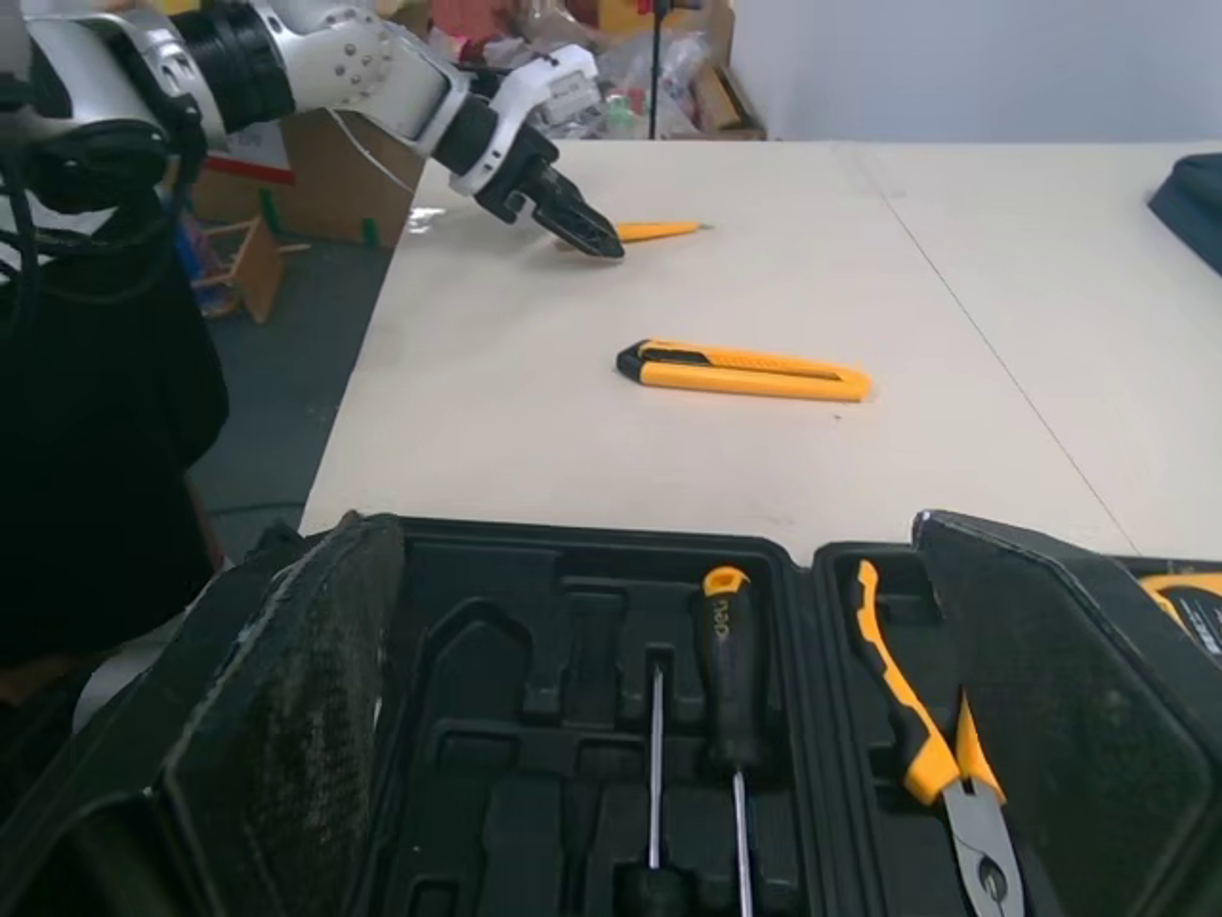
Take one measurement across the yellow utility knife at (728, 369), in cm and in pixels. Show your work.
Real size: about 14.4 cm
Opposite edges: (617, 359), (870, 383)
Size in the image = sqrt((870 - 617)^2 + (383 - 359)^2) = 254 px
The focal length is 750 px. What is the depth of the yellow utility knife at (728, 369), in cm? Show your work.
Distance = focal length * real size / size in the image = 750 * 14.4 / 254 = 42.5 cm
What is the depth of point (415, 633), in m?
0.287
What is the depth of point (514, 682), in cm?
27.9
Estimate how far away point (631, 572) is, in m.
0.314
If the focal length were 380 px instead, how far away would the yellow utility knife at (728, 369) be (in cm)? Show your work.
Distance = focal length * real size / size in the image = 380 * 14.4 / 254 = 21.5 cm
